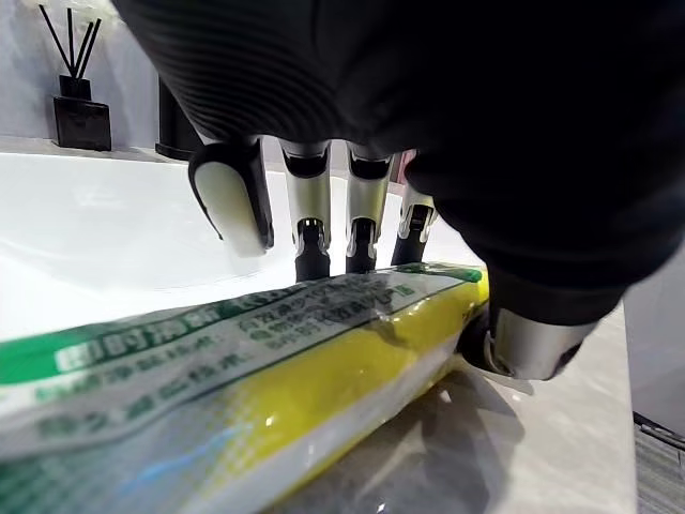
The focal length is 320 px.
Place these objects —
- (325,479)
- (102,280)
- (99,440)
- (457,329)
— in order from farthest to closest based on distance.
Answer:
(102,280) → (457,329) → (325,479) → (99,440)

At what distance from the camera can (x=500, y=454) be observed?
3.03 inches

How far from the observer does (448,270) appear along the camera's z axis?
0.104 meters

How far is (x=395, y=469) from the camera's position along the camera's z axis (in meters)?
0.068

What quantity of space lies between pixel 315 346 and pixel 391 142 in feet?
0.137

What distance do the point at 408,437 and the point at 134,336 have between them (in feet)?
0.200

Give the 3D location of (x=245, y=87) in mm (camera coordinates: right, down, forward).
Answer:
(-21, -35, 64)

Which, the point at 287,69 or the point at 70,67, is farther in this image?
the point at 70,67

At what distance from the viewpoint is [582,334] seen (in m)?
0.069

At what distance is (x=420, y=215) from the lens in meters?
0.121

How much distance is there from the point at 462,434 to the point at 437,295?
3.5 cm

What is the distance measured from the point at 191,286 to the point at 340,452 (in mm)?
314

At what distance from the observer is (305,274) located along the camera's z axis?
0.454ft

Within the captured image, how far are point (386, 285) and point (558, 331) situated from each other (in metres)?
0.041

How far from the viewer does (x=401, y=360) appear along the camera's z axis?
2.92 inches

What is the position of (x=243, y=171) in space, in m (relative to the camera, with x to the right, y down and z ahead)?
(-0.030, -0.026, 0.088)

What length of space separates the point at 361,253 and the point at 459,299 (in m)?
0.066

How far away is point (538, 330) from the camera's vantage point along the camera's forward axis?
0.223ft

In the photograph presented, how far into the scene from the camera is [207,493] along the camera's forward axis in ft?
0.153

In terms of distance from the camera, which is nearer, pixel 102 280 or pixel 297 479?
pixel 297 479

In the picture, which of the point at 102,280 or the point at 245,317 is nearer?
the point at 245,317

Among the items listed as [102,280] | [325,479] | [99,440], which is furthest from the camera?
[102,280]

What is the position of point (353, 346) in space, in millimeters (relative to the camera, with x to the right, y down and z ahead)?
(0, 16, 67)
